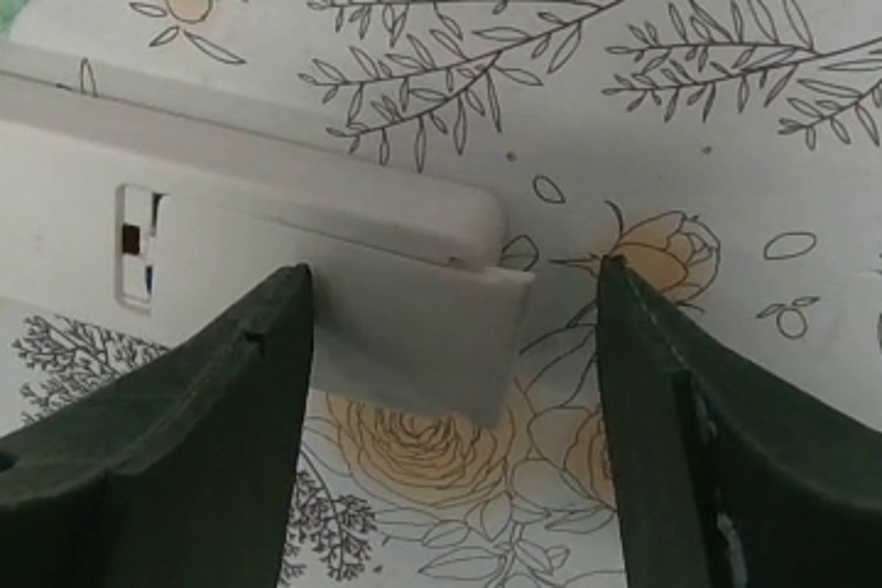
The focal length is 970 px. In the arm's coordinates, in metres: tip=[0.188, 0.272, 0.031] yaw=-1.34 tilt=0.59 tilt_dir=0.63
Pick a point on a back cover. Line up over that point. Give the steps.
Back cover: at (425, 324)
Where the gripper would land: (455, 291)
Error right in the picture ≈ -0.004 m
Error up in the picture ≈ -0.005 m
Picture right, in the arm's axes = (cos(yaw), sin(yaw)) = (cos(-1.34), sin(-1.34)) = (0.229, -0.973)
Picture up, in the arm's axes = (-sin(yaw), cos(yaw)) = (0.973, 0.229)
Move = error right × picture right + error up × picture up = -0.004 × (0.229, -0.973) + (-0.005) × (0.973, 0.229) = (-0.006, 0.003) m
New position = tip + move = (0.188, 0.272) + (-0.006, 0.003) = (0.182, 0.275) m
Distance to move = √((-0.006)² + 0.003²) = 0.007 m
Lined up before moving (within 0.02 m)? 0.007 < 0.02, so yes
